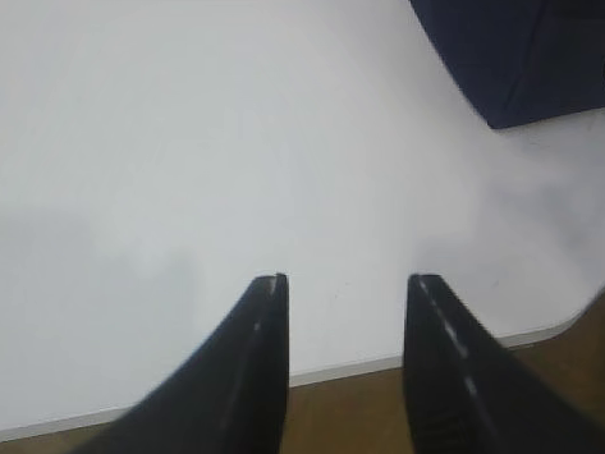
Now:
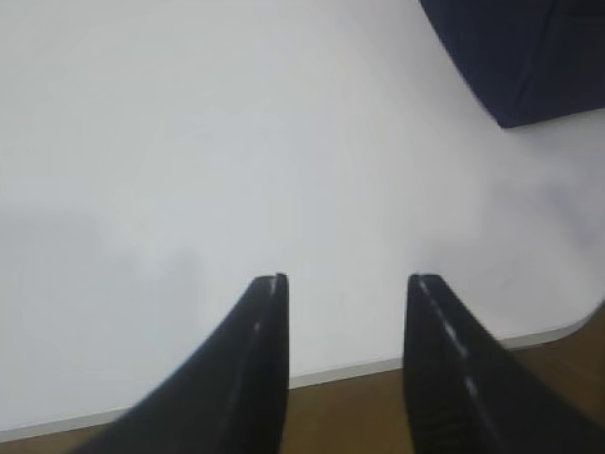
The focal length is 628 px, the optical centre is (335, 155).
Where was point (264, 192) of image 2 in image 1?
[256, 193]
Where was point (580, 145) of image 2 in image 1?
[569, 146]
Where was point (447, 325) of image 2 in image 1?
on the gripper
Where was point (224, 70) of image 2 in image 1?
[216, 73]
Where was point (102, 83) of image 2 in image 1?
[94, 85]
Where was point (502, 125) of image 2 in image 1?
[492, 127]
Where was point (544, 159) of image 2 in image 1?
[534, 160]
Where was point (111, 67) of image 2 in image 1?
[103, 69]
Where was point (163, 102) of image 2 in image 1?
[155, 104]
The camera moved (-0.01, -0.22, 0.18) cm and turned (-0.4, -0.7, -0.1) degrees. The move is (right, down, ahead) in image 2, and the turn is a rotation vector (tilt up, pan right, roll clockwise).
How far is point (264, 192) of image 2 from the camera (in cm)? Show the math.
In image 1: (256, 193)
Lens distortion: small
Corrected for the turn = (256, 193) rotated by (0.4, 0.7, 0.1) degrees = (264, 188)
Parallax in y = 188 - 192 = -4 px, too small to triangulate
Depth ~ 40.0 cm
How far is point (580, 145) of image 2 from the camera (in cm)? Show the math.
In image 1: (569, 146)
Lens distortion: small
Corrected for the turn = (569, 146) rotated by (0.4, 0.7, 0.1) degrees = (578, 142)
Parallax in y = 142 - 145 = -3 px, too small to triangulate
Depth ~ 41.2 cm
